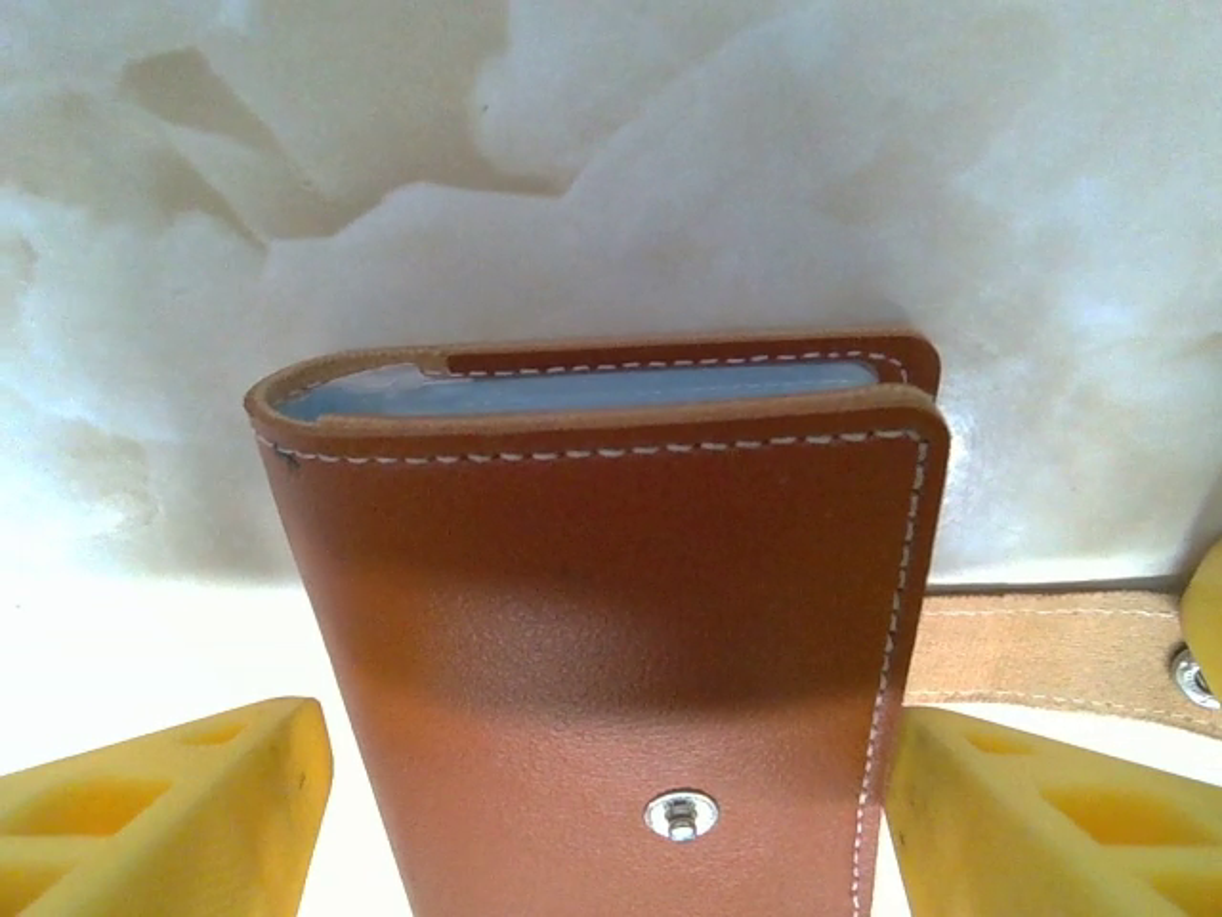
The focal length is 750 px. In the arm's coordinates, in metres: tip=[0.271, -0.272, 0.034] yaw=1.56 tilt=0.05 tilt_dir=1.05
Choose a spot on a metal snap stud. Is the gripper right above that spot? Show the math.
Metal snap stud: pixel (680, 816)
Where the gripper would land: (604, 739)
Gap right in the picture ≈ 0.009 m
Gap up in the picture ≈ -0.009 m
Picture right, in the arm's axes = (cos(yaw), sin(yaw)) = (cos(1.56), sin(1.56)) = (0.011, 1.000)
Picture up, in the arm's axes = (-sin(yaw), cos(yaw)) = (-1.000, 0.011)
Move = gap right · picture right + gap up · picture up = 0.009 · (0.011, 1.000) + (-0.009) · (-1.000, 0.011) = (0.009, 0.009) m
New position = tip + move = (0.271, -0.272) + (0.009, 0.009) = (0.280, -0.263) m
Distance to move = √(0.009² + 0.009²) = 0.013 m
Lined up (within 0.02 m)? 0.013 < 0.02, so yes
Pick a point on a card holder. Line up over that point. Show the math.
Card holder: pixel (613, 574)
Where the gripper would land: (604, 739)
Gap right in the picture ≈ 0.000 m
Gap up in the picture ≈ 0.028 m
Picture right, in the arm's axes = (cos(yaw), sin(yaw)) = (cos(1.56), sin(1.56)) = (0.011, 1.000)
Picture up, in the arm's axes = (-sin(yaw), cos(yaw)) = (-1.000, 0.011)
Move = gap right · picture right + gap up · picture up = 0.000 · (0.011, 1.000) + 0.028 · (-1.000, 0.011) = (-0.028, 0.000) m
New position = tip + move = (0.271, -0.272) + (-0.028, 0.000) = (0.243, -0.272) m
Distance to move = √((-0.028)² + 0.000²) = 0.028 m
Lined up before moving (within 0.02 m)? 0.028 ≥ 0.02, so no
